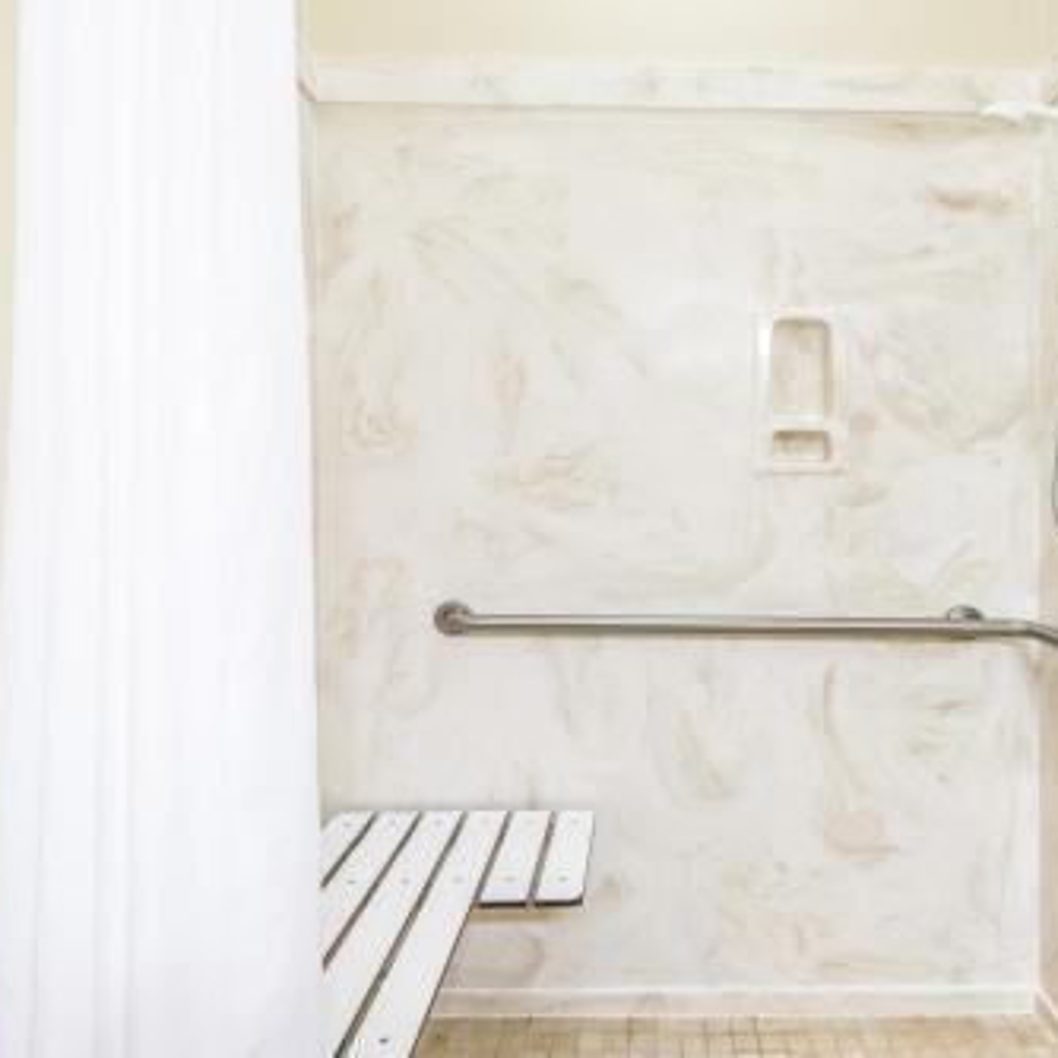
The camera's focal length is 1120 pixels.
> Can you estimate how wide the wooden bench slat located at (362, 872) actually is?
(A) 7 cm
(B) 14 cm
(A) 7 cm
> Across, is the recessed soap niche located at (799, 394) bigger than 10 cm?
(A) Yes
(B) No
(A) Yes
> Which one is closer up, the recessed soap niche located at (799, 394) or the handheld shower head located at (1053, 118)?
(A) the recessed soap niche
(B) the handheld shower head
(B) the handheld shower head
> The recessed soap niche located at (799, 394), length end to end?
(A) 79 cm
(B) 38 cm
(B) 38 cm
